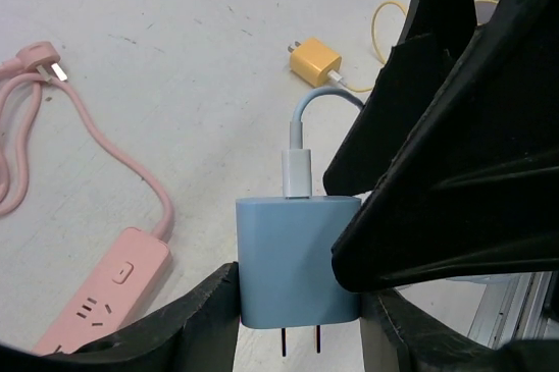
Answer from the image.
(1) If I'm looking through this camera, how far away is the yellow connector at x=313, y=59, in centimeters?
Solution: 43.8 cm
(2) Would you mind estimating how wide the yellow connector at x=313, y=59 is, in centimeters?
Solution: 4.8 cm
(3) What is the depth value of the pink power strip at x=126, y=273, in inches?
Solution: 12.6 in
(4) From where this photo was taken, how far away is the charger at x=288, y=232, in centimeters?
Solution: 12.7 cm
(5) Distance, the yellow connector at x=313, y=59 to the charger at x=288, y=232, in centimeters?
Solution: 36.4 cm
